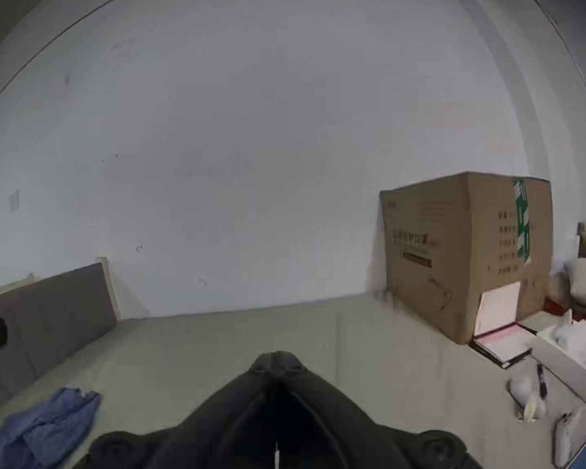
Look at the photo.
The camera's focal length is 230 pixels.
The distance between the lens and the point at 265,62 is 104 centimeters.
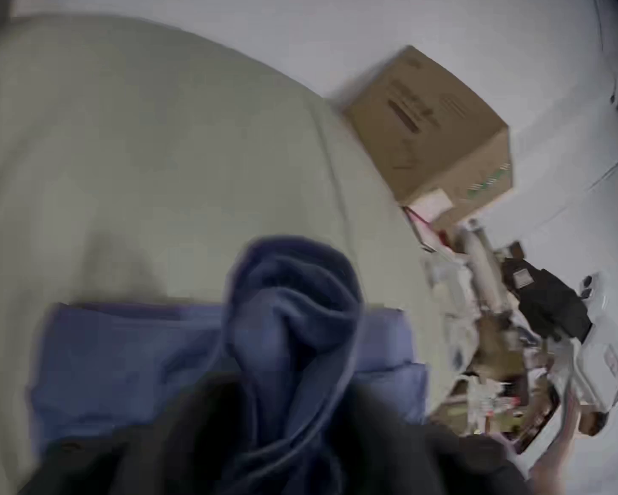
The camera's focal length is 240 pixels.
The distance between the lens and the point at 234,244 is 24 centimeters.
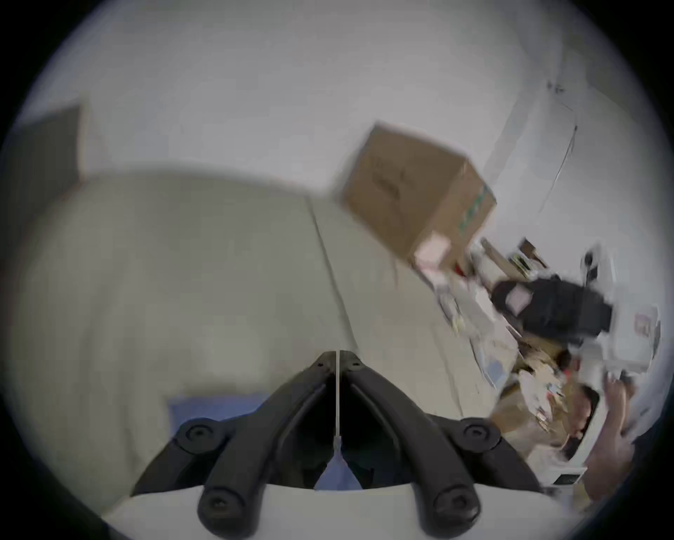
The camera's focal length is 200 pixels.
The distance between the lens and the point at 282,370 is 28 centimeters.
